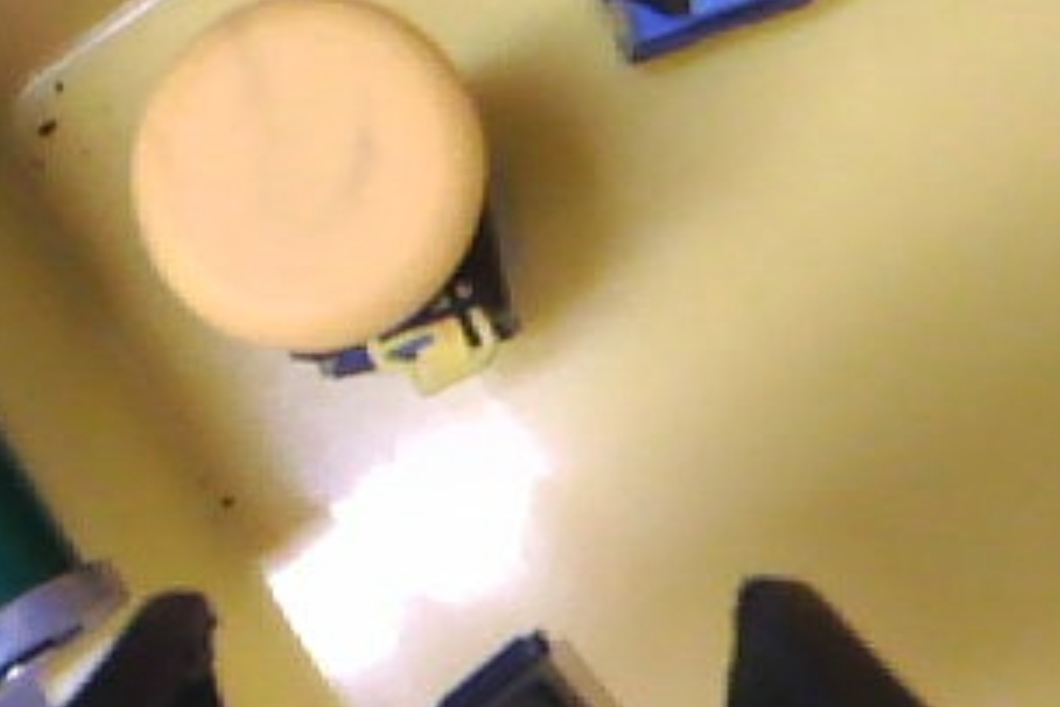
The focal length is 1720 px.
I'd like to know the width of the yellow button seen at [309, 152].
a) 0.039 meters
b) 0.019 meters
a) 0.039 meters
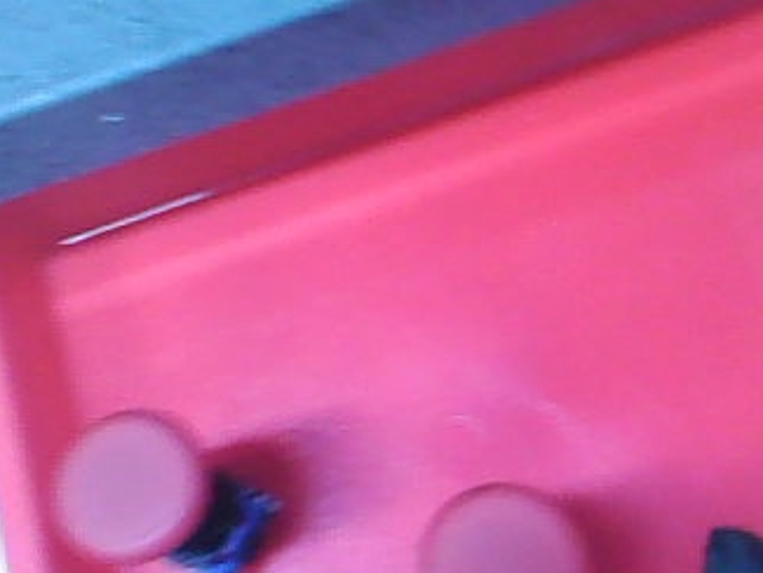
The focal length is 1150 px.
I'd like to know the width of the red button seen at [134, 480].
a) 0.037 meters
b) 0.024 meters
a) 0.037 meters
